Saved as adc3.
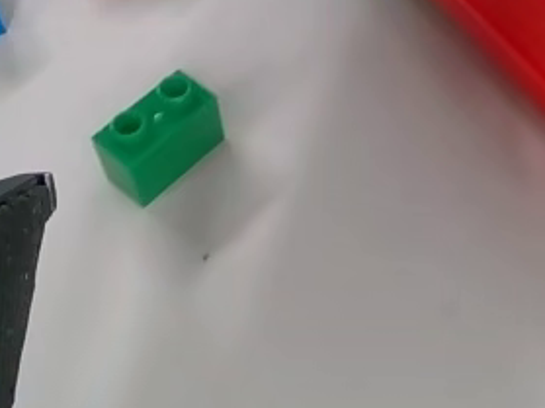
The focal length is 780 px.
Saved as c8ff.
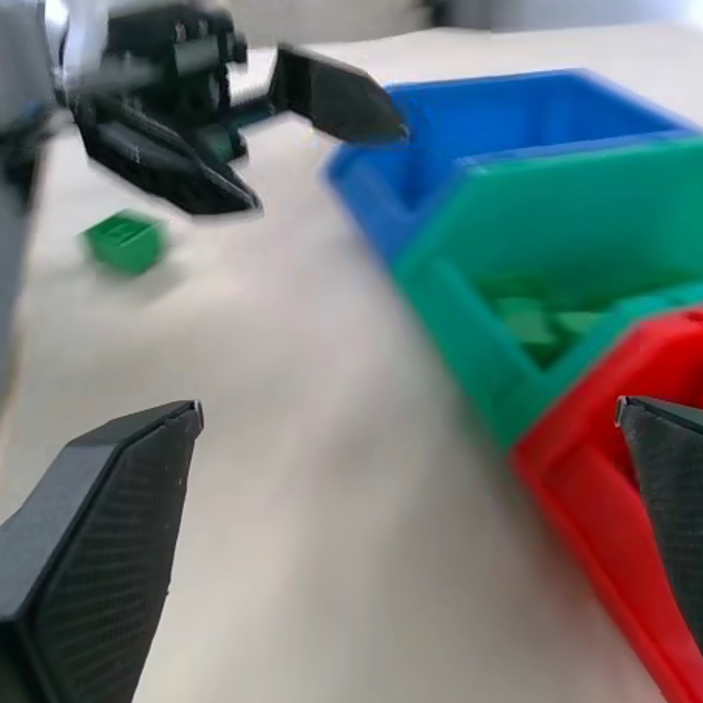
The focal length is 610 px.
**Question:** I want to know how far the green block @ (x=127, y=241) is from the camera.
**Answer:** 343 mm

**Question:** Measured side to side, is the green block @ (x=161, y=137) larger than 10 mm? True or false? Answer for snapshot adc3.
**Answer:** True

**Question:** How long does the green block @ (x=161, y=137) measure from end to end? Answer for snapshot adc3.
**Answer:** 37 mm

